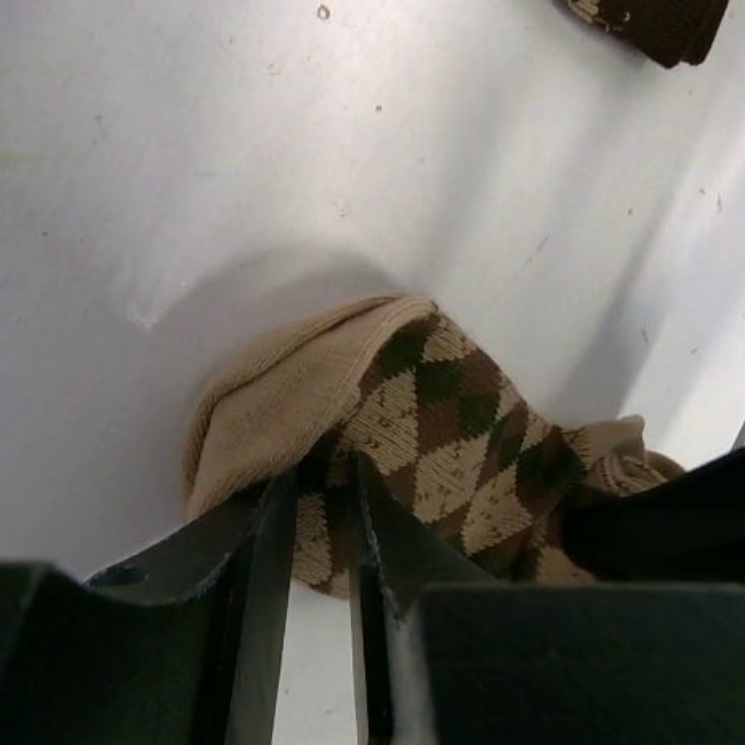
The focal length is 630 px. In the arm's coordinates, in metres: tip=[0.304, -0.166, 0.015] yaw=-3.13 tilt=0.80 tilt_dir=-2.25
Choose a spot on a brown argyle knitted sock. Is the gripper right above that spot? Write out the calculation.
Brown argyle knitted sock: at (377, 377)
Where the gripper would land: (320, 463)
Gap right in the image ≈ 0.012 m
Gap up in the image ≈ 0.020 m
Image right, in the arm's axes = (cos(yaw), sin(yaw)) = (cos(-3.13), sin(-3.13)) = (-1.000, -0.012)
Image up, in the arm's axes = (-sin(yaw), cos(yaw)) = (0.012, -1.000)
Move = gap right × image right + gap up × image up = 0.012 × (-1.000, -0.012) + 0.020 × (0.012, -1.000) = (-0.012, -0.020) m
Target = tip + move = (0.304, -0.166) + (-0.012, -0.020) = (0.292, -0.186) m
Length of the move = √((-0.012)² + (-0.020)²) = 0.023 m
Lined up (within 0.02 m)? 0.023 ≥ 0.02, so no
